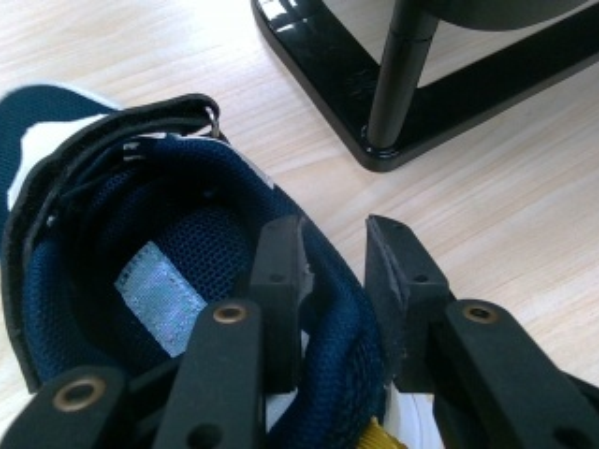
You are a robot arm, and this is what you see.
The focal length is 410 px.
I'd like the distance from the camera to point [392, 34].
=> roughly 0.143 metres
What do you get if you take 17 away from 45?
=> Twenty-eight.
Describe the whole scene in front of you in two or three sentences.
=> A navy mesh shoe with a dark strap and some white parts sits on a light wood-grain surface, with its opening facing up. My black gripper fingers are around the edge of the shoe's collar. A glossy black stand with an open frame base is behind it.
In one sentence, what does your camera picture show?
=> It shows a black gripper at the edge of a navy mesh shoe on a pale wood-grain surface, near the base of a shiny black stand.
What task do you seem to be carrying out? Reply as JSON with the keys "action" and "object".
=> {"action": "grasping by the collar", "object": "navy shoe"}
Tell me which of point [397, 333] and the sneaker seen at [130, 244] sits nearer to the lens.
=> point [397, 333]
